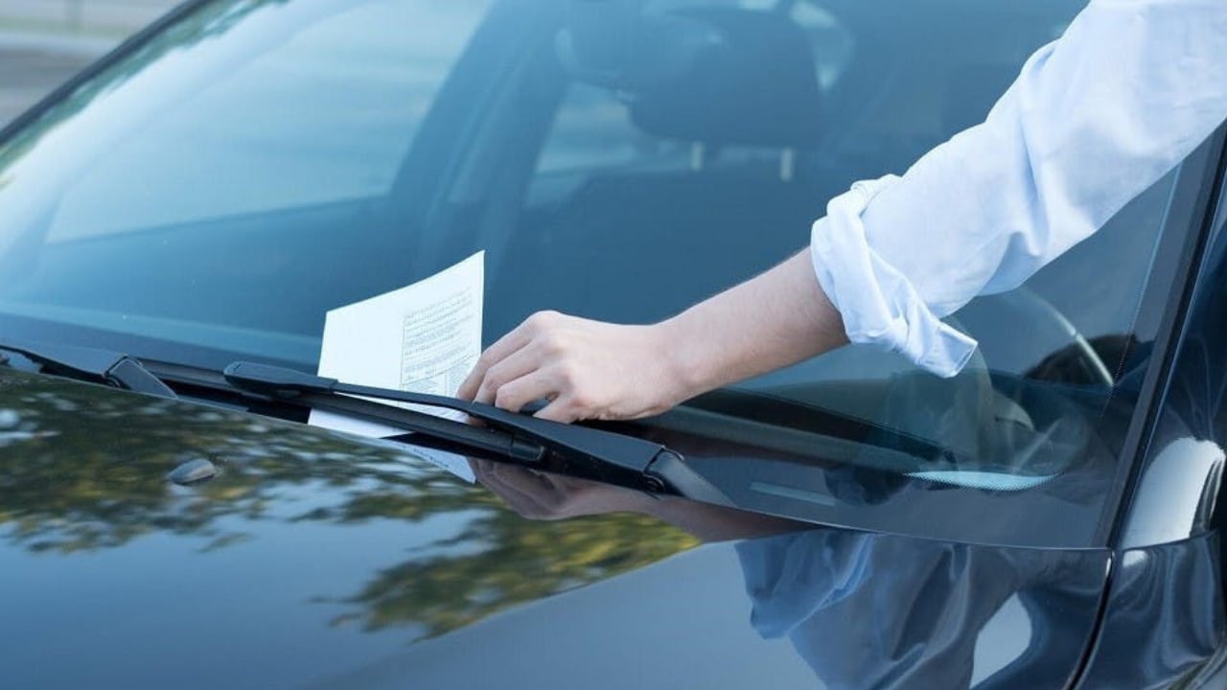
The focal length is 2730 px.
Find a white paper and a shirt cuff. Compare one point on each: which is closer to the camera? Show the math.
White paper: pixel (407, 348), depth ≈ 185.2 cm
Shirt cuff: pixel (879, 288), depth ≈ 164.4 cm
Compare the depths: 164.4 < 185.2
Closer: shirt cuff
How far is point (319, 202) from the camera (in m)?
2.111
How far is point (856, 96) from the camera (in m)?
1.979
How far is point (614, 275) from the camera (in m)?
1.933
